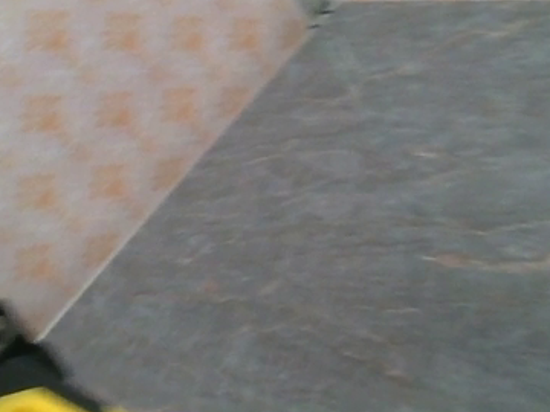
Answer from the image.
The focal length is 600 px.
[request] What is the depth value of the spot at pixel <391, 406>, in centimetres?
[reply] 41.9
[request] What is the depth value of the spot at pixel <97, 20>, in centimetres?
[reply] 72.2
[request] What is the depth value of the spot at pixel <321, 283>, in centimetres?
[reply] 52.7
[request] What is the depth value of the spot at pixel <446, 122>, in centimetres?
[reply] 58.5
